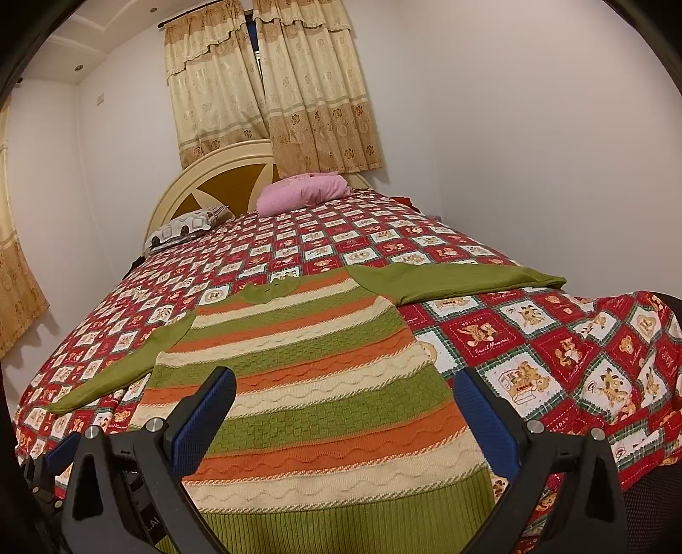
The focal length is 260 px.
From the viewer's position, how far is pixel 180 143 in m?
1.456

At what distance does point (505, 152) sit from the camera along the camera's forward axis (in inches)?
44.89

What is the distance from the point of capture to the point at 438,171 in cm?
193.0

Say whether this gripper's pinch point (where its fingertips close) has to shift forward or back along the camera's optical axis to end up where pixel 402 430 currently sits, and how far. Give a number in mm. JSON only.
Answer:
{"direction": "forward", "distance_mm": 92}

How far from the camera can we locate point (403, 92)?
63.67 inches

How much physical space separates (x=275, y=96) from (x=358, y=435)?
79.99 inches

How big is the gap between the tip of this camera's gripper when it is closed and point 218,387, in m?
0.063

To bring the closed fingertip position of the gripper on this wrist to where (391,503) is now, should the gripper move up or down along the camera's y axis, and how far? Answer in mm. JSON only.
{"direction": "down", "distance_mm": 133}

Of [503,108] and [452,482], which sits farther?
[503,108]

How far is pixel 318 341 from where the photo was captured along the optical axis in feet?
1.184

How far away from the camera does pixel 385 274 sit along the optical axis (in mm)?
506

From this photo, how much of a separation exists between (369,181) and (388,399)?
195.4 centimetres

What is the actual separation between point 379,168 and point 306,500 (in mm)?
2105

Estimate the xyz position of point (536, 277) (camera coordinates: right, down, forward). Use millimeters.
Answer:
(374, -32, 408)

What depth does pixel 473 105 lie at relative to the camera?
118.6 cm

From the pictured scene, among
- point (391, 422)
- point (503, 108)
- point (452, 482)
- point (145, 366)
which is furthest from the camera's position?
point (503, 108)

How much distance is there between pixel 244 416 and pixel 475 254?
57.3cm

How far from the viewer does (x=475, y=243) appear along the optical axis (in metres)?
0.642

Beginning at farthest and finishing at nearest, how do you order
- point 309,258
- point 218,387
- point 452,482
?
point 309,258, point 452,482, point 218,387

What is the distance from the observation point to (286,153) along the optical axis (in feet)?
5.406

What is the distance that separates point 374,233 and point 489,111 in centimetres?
123.1

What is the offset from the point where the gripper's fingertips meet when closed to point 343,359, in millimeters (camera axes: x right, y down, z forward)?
(-1, 45, 188)

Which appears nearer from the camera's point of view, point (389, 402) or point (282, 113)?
point (389, 402)

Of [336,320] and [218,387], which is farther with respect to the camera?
[336,320]

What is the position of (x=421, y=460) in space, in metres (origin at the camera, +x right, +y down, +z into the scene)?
(0.068, 0.146, 0.189)

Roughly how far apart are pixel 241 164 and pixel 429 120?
1.532 metres

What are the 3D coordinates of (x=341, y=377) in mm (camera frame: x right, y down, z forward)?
(-2, 97, 293)
